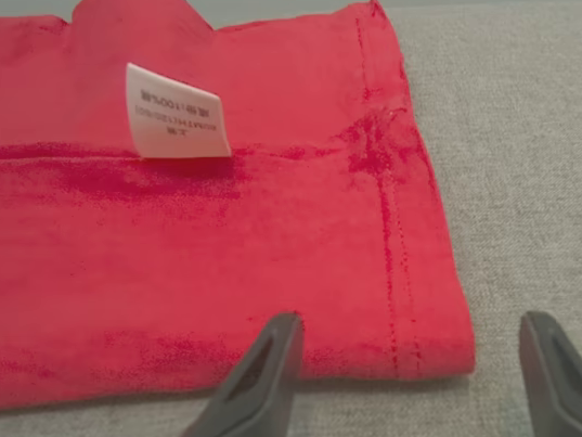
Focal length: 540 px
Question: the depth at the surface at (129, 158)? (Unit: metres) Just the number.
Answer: 0.182

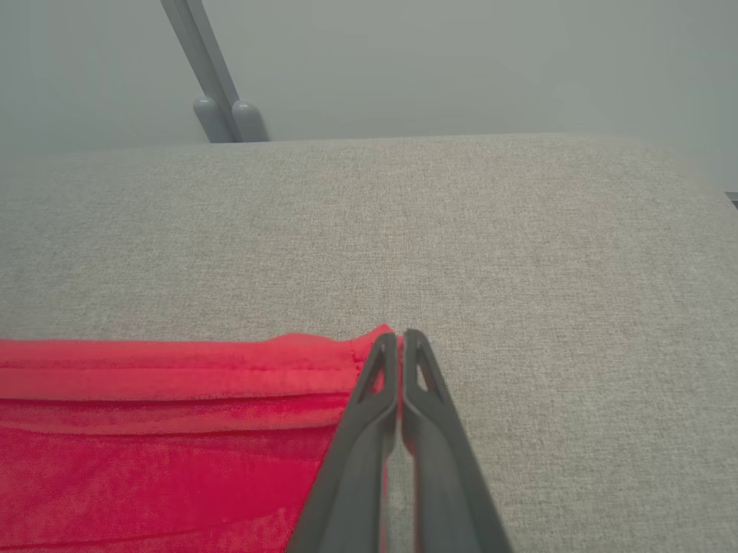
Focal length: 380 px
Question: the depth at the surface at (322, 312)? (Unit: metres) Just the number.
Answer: 0.206

